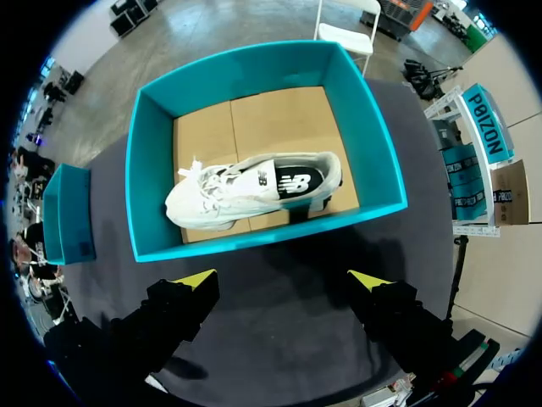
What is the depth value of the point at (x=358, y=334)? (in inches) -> 12.3
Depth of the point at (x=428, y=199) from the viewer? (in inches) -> 13.0
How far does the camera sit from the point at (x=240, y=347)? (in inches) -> 12.1
